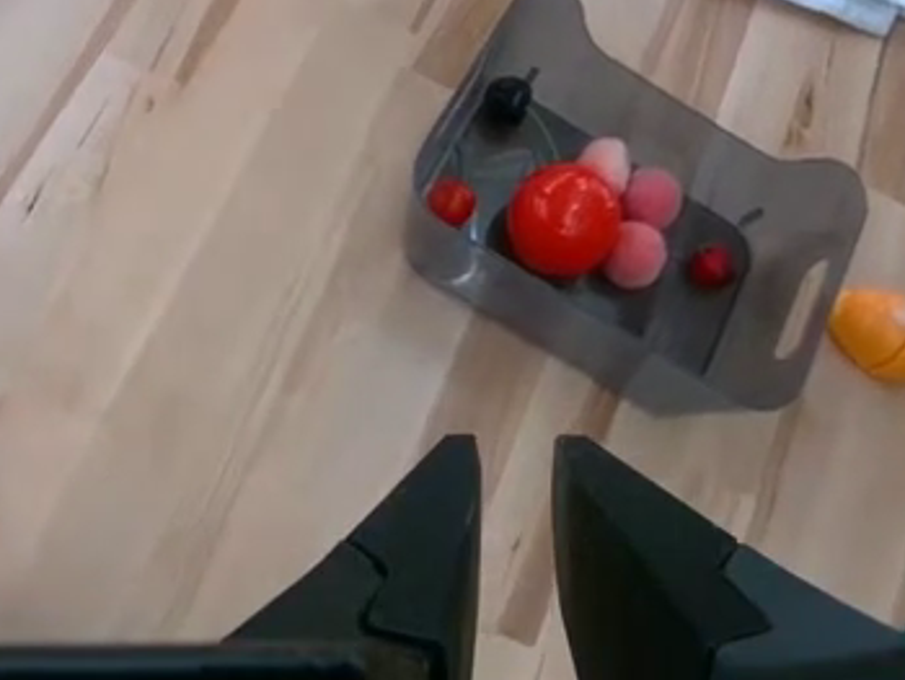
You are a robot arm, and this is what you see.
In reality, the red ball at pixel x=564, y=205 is fifty-four millimetres wide.
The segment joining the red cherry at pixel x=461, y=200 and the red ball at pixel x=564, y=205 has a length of fifty-two millimetres.
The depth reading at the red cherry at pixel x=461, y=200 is four hundred eighteen millimetres.
